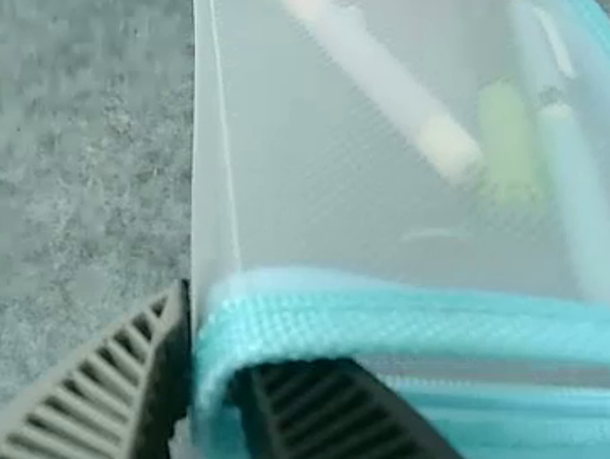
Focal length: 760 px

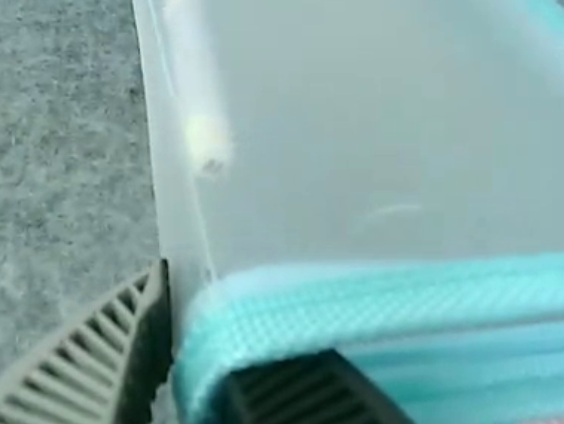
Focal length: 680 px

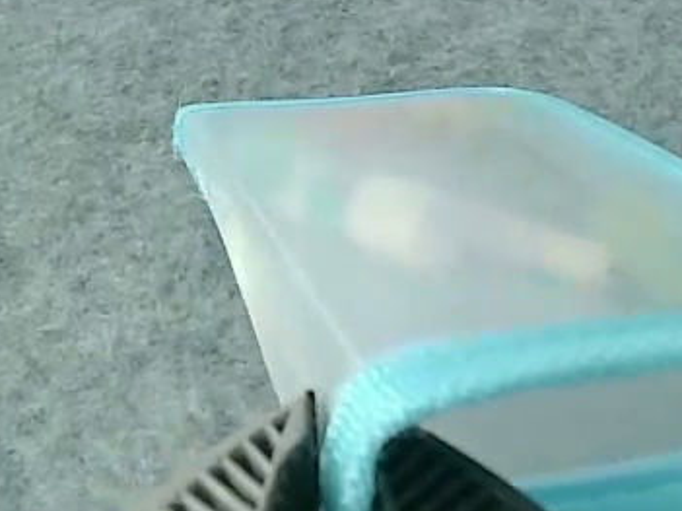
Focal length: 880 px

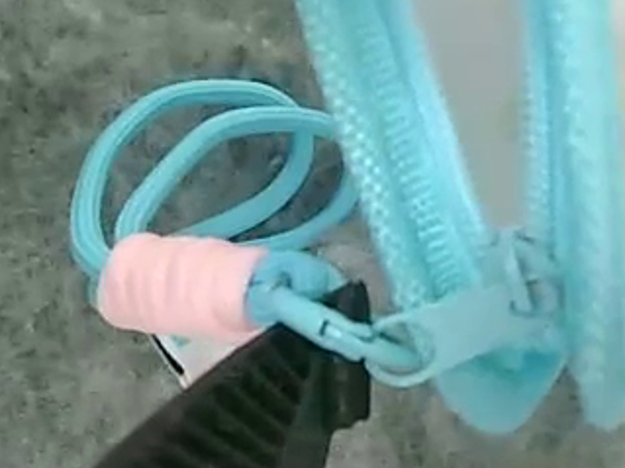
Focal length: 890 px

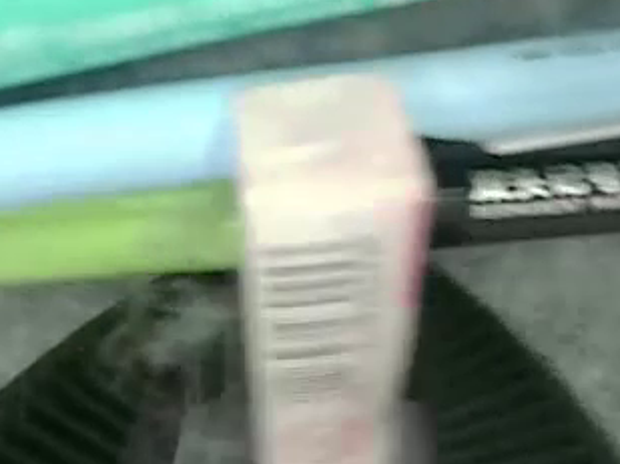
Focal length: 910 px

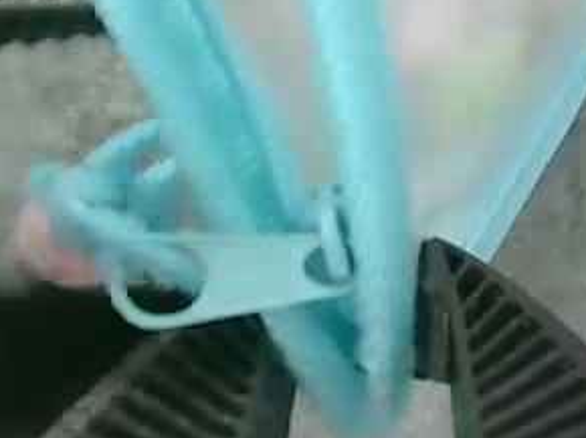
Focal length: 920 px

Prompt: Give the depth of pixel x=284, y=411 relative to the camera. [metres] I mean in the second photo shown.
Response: ~0.090 meters

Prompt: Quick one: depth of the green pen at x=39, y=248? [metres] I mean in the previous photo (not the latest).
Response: ~0.105 meters

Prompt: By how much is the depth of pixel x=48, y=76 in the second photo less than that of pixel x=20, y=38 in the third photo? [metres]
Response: 0.114 meters

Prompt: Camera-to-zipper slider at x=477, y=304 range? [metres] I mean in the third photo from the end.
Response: ~0.118 meters

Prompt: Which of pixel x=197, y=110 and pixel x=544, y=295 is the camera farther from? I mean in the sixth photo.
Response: pixel x=544, y=295

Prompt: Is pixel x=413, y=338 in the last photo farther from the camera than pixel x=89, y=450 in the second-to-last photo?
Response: yes

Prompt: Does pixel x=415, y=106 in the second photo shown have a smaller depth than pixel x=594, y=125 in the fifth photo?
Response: no

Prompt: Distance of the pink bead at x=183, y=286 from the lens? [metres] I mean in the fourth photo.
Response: ~0.124 meters

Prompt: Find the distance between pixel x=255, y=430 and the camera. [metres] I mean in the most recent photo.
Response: ~0.102 meters

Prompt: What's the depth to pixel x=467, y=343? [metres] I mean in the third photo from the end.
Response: ~0.120 meters

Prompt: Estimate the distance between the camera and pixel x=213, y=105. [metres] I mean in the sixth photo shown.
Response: ~0.104 meters

